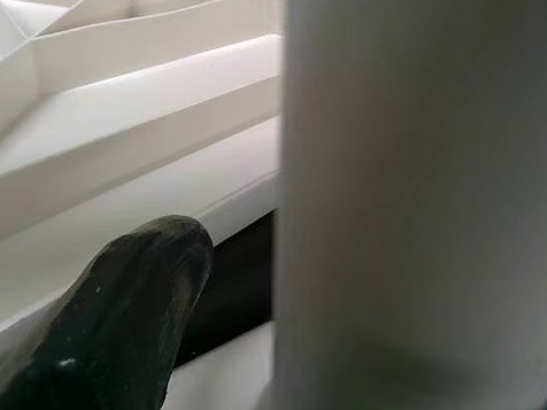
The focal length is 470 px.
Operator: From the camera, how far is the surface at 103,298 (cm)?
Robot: Around 6.6 centimetres
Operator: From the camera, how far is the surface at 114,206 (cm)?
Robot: Around 18.1 centimetres
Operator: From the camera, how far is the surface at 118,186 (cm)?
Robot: Around 19.2 centimetres
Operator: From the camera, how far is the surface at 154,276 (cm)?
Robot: Around 7.4 centimetres
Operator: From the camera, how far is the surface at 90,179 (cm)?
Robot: Around 19.0 centimetres
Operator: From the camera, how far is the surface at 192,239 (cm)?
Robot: Around 9.1 centimetres
